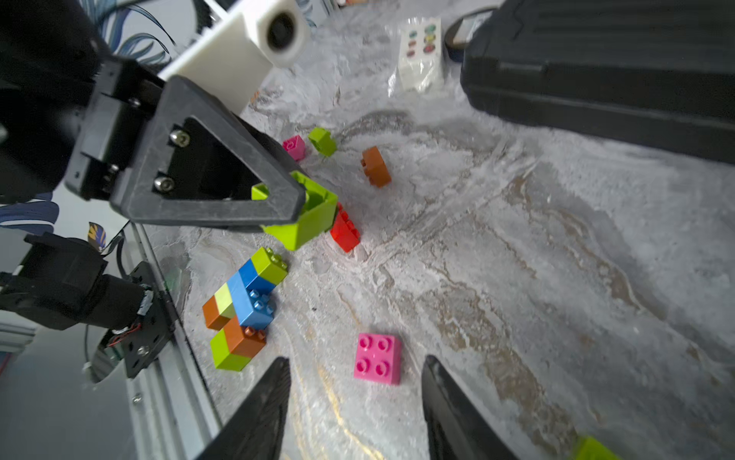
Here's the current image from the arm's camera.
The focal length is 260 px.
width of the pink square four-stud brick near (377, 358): 0.036 m
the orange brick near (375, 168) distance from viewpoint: 0.290 m
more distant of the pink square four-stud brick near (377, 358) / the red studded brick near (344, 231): the red studded brick
